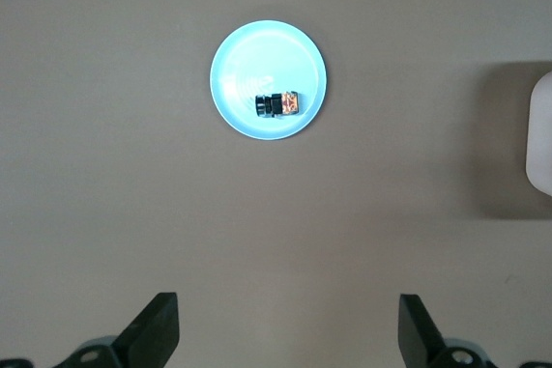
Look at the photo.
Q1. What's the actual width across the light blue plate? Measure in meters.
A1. 0.184 m

